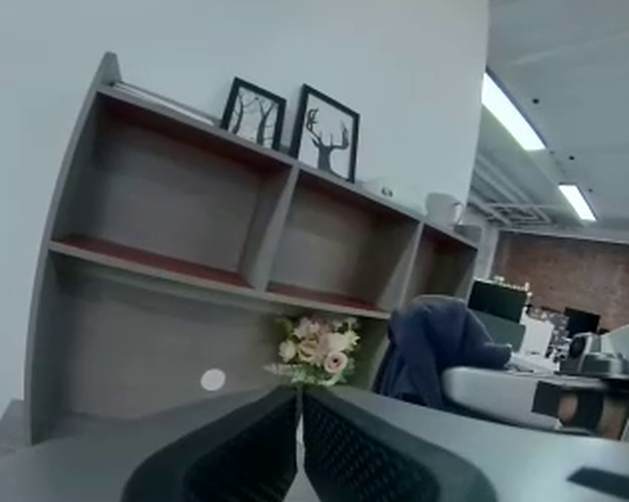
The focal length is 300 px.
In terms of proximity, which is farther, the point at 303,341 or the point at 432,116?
the point at 432,116

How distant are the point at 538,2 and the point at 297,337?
2.204m

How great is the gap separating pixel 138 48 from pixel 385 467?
647mm

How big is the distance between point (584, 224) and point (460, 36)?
4.034m

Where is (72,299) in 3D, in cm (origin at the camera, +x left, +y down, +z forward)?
(41.4, 9.0, 42.9)

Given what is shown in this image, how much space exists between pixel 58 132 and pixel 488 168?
3.692 m

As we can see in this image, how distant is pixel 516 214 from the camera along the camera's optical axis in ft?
11.570

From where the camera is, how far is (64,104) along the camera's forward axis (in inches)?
15.03

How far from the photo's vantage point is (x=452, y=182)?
0.856m

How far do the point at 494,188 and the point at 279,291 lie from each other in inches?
146.13

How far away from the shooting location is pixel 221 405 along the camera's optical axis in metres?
0.092

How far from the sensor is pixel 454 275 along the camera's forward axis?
780mm

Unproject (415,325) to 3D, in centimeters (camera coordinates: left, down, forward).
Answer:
(-6.8, 5.1, 19.7)

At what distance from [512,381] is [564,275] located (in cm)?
477.7

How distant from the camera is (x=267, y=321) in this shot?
615 millimetres

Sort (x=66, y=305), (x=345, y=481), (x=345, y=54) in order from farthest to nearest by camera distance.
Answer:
1. (x=345, y=54)
2. (x=66, y=305)
3. (x=345, y=481)

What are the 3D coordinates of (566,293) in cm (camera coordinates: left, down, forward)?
(-349.5, 63.6, 349.1)

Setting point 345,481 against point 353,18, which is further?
point 353,18

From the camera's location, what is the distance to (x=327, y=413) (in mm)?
99

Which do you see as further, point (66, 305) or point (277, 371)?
point (277, 371)

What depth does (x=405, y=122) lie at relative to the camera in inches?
29.19

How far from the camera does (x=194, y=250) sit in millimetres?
529

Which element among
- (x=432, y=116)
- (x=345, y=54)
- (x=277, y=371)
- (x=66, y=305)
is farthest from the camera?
(x=432, y=116)
